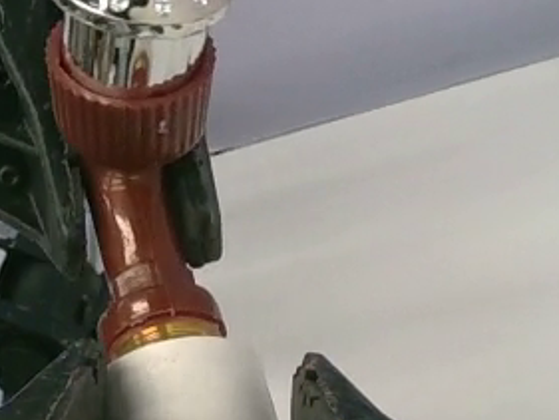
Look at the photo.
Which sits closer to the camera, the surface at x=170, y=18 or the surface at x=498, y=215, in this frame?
The surface at x=170, y=18
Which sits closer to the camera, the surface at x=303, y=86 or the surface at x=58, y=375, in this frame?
The surface at x=58, y=375
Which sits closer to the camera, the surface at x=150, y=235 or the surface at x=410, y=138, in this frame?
The surface at x=150, y=235
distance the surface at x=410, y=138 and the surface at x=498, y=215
12.0 cm
